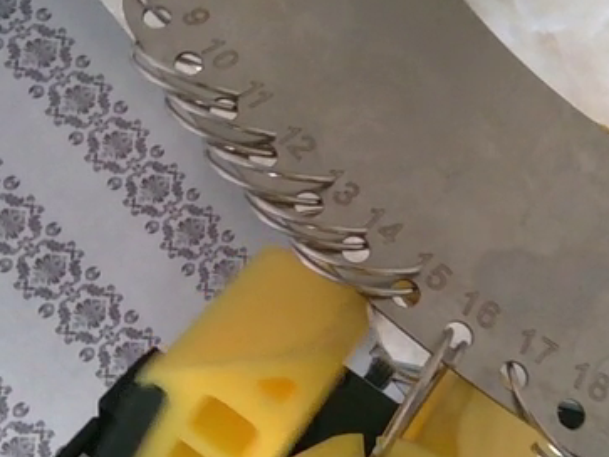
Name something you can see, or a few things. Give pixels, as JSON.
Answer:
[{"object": "keyring", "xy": [420, 397]}]

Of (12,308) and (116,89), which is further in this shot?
(116,89)

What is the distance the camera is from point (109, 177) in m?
0.718

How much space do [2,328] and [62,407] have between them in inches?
3.86

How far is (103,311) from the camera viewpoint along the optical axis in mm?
706

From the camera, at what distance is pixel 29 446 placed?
0.675 metres

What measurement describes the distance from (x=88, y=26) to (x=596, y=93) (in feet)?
1.988

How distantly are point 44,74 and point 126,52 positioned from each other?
8.6 cm

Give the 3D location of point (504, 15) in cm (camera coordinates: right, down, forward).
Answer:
(8.1, -8.6, 26.0)

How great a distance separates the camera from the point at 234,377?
0.320 feet

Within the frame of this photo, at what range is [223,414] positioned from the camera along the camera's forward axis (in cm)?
10.3

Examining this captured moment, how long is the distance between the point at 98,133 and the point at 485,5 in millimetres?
538

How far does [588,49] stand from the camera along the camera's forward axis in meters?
0.237

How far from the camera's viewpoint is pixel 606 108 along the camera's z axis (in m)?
0.250

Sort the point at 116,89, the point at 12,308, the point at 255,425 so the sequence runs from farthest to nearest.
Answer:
the point at 116,89, the point at 12,308, the point at 255,425

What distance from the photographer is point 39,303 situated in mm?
689

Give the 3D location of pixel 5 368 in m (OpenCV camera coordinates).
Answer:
(-0.290, 0.137, 0.675)

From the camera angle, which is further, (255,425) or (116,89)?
(116,89)
